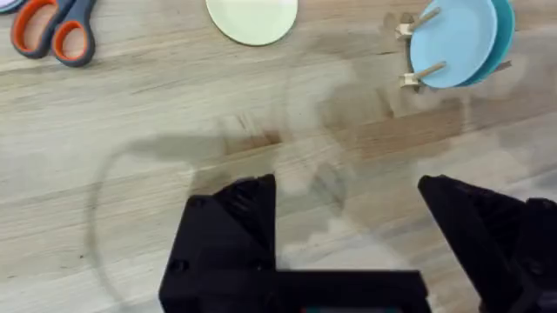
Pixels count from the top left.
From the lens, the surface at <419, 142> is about 44.7 cm away.
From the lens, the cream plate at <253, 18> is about 39.5 cm away.
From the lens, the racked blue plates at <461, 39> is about 36.9 cm away.
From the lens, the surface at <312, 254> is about 40.6 cm away.
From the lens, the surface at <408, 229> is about 43.9 cm away.
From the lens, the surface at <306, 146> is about 40.9 cm away.
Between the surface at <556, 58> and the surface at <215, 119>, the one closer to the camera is the surface at <215, 119>.
